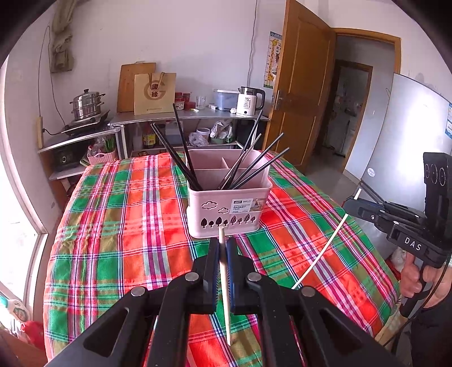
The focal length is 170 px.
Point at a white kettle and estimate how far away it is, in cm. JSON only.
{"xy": [247, 102], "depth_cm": 114.9}
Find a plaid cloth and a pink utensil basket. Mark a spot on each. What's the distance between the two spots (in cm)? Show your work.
Plaid cloth: at (123, 236), depth: about 29.5 cm
Pink utensil basket: at (237, 209), depth: about 31.2 cm
Gap in the image plane: about 22.9 cm
Depth gap = 31.2 - 29.5 = 1.7 cm
Total distance = sqrt(gap in the image plane^2 + depth gap^2) = sqrt(22.9^2 + 1.7^2) = 23.0 cm
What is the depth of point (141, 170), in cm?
49.4
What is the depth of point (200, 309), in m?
0.07
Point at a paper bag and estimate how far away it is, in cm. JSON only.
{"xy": [154, 97], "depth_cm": 104.6}
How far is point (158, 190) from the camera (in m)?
0.43
